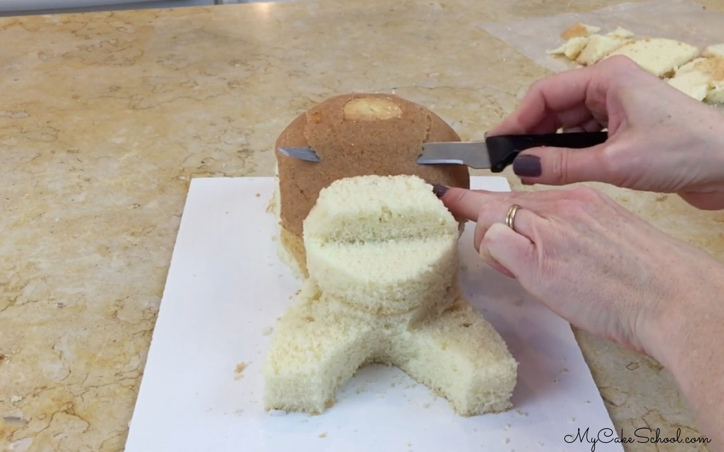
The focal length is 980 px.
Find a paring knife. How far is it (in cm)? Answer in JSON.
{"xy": [481, 149], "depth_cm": 63.1}
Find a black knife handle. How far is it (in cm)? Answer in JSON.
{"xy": [521, 143], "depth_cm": 62.9}
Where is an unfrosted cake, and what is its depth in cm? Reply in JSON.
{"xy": [385, 304], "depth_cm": 57.0}
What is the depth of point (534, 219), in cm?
54.4
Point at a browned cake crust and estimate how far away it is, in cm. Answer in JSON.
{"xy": [357, 151], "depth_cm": 62.2}
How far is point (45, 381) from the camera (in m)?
0.590
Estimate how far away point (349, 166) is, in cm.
62.1
